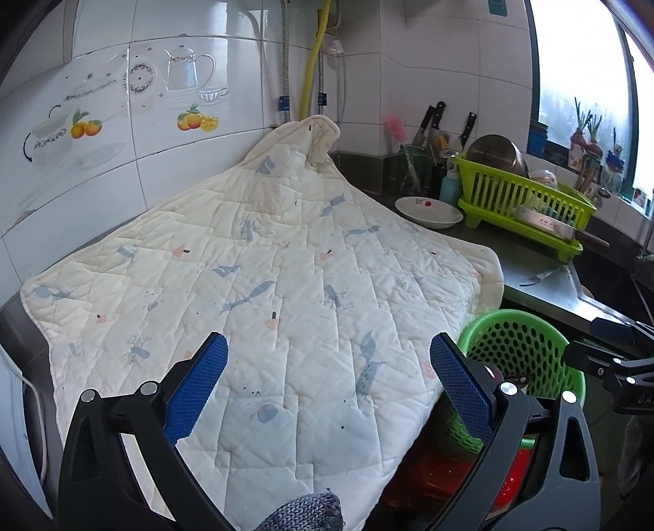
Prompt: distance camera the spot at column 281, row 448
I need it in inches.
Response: I'd estimate 7.4 inches.

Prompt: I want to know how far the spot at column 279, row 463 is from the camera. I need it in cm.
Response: 17.3 centimeters, roughly.

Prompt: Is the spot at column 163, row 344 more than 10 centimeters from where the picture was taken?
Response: yes

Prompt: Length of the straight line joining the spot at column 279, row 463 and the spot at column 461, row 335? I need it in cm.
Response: It's about 31.2 centimeters.

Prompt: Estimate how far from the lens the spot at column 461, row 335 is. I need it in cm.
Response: 34.5 centimeters, roughly.

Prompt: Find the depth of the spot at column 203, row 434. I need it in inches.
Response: Roughly 7.4 inches.

